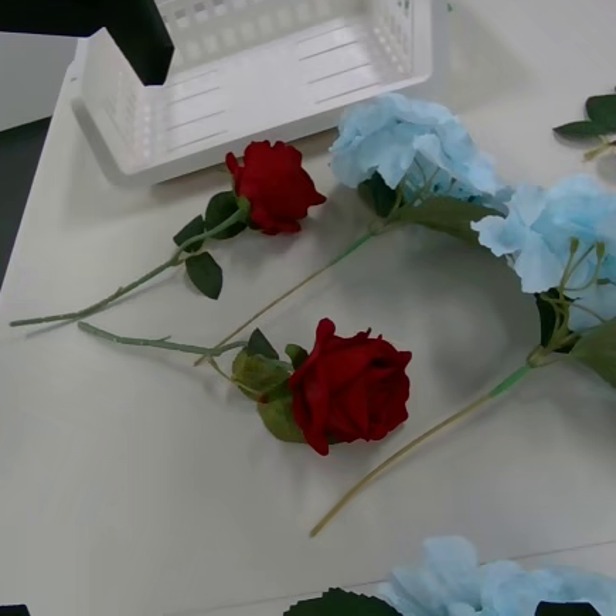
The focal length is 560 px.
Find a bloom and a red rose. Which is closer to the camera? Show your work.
Bloom: at (395, 135), depth ≈ 38.6 cm
Red rose: at (276, 189), depth ≈ 49.1 cm
Comparison: 38.6 < 49.1
Answer: bloom
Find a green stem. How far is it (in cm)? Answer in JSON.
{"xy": [84, 326], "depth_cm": 51.2}
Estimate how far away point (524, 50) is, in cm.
58.9
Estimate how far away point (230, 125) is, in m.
0.633
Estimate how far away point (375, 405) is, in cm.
34.4
